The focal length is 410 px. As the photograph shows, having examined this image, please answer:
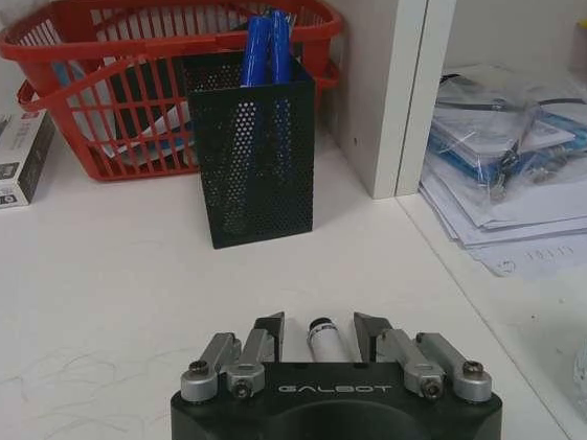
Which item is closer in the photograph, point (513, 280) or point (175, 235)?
point (513, 280)

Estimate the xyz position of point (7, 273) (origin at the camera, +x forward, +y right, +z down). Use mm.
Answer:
(270, -187, 35)

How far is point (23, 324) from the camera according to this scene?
236 mm

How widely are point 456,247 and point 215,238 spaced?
0.547 ft

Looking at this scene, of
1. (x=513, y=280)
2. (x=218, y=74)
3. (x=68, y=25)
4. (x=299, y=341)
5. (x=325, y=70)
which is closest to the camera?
(x=299, y=341)

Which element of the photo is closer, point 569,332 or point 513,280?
point 569,332

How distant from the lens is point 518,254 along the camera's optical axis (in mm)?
275

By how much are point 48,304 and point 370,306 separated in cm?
19.4

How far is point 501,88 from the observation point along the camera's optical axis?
447 millimetres

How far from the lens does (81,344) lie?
0.224 metres

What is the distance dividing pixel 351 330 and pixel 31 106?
0.262 meters

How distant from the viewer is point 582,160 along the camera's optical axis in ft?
1.113

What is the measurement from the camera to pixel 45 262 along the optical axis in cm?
27.7

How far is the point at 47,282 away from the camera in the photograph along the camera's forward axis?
0.263 metres

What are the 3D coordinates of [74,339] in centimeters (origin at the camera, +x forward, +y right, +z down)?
(22.8, -12.1, 6.6)

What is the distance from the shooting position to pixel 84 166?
34.2cm

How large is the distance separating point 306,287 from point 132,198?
17.1 centimetres

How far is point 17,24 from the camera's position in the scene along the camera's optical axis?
1.046 feet

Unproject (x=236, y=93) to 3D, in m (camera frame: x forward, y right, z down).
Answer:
(0.226, -0.030, -0.069)

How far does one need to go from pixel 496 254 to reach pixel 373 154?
4.48 inches

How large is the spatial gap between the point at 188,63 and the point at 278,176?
0.332 ft

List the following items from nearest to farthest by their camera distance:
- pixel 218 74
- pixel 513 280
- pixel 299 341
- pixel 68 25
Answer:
pixel 299 341 → pixel 513 280 → pixel 218 74 → pixel 68 25

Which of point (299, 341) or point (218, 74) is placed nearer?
point (299, 341)
